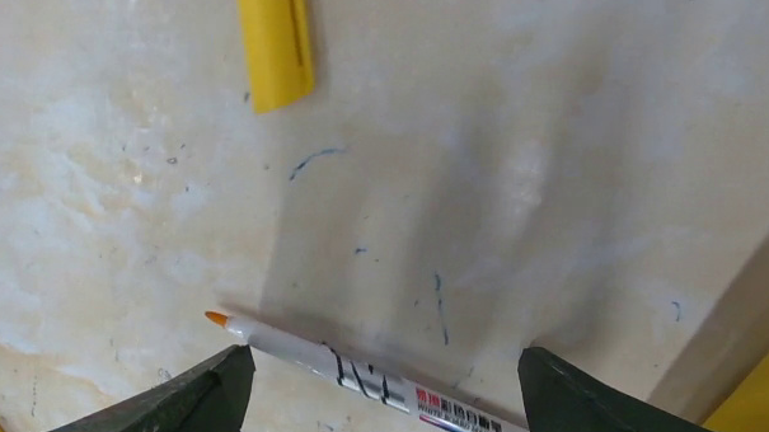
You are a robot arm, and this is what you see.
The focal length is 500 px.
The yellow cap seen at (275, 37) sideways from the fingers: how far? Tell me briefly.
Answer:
For the yellow cap seen at (275, 37): 2.4 cm to the left.
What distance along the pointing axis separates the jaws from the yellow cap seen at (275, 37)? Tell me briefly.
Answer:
The yellow cap seen at (275, 37): 3.2 cm.
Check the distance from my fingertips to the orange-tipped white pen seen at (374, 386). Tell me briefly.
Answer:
Close to 1.5 cm.
